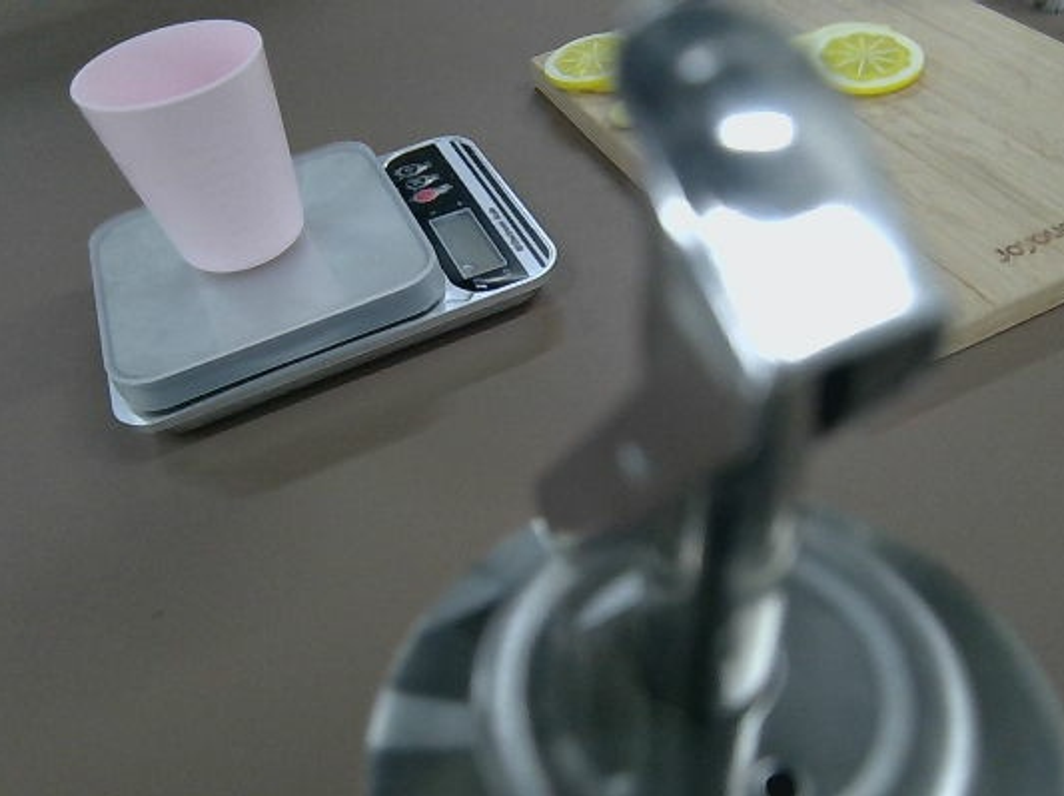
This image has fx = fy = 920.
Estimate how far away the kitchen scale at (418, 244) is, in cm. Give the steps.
Actual size ≈ 19.9 cm
Opposite edges: (103, 338), (520, 199)
Apparent size = √((520 − 103)² + (338 − 199)²) = 440 px
Distance = focal length × actual size / apparent size = 920 × 19.9 / 440 = 41.6 cm
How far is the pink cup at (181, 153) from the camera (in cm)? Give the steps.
Actual size ≈ 6.5 cm
Opposite edges: (120, 169), (283, 128)
Apparent size = √((283 − 120)² + (169 − 128)²) = 168 px
Distance = focal length × actual size / apparent size = 920 × 6.5 / 168 = 35.6 cm
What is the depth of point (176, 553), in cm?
35.9
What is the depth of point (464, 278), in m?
0.41
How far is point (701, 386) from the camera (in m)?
0.09
